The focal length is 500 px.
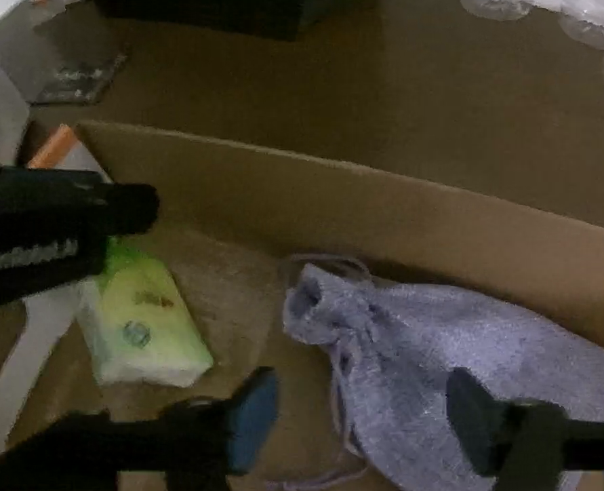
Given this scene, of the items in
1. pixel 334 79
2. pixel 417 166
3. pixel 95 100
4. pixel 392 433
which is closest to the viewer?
pixel 392 433

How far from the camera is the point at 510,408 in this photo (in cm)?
9.0

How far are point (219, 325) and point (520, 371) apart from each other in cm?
12.9

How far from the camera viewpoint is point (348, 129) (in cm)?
28.7

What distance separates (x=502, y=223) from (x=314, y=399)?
0.329 ft

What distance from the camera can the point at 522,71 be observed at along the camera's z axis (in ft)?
0.971

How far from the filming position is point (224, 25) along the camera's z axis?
1.214 ft

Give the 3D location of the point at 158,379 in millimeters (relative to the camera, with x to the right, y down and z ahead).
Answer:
(-60, 54, 197)

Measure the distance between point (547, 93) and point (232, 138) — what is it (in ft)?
0.651

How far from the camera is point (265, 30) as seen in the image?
1.153 ft

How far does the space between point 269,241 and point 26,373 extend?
13.7cm

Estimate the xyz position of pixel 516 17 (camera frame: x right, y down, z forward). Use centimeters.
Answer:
(15.6, -17.4, 32.9)

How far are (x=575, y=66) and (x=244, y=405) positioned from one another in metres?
0.318

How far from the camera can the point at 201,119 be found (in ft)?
1.033

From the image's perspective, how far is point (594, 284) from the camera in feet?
0.517

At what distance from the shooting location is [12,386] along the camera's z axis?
0.679ft

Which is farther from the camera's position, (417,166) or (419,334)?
(417,166)

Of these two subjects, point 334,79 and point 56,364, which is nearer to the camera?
point 56,364

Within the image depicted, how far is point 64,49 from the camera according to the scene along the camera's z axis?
42.2 centimetres

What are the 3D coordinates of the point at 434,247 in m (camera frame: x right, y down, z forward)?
(0.049, 0.001, 0.183)

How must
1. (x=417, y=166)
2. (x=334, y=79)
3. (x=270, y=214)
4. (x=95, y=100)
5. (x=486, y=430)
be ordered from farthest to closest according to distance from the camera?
(x=95, y=100)
(x=334, y=79)
(x=417, y=166)
(x=270, y=214)
(x=486, y=430)

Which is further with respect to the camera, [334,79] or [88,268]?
[334,79]

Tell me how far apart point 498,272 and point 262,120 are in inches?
7.19
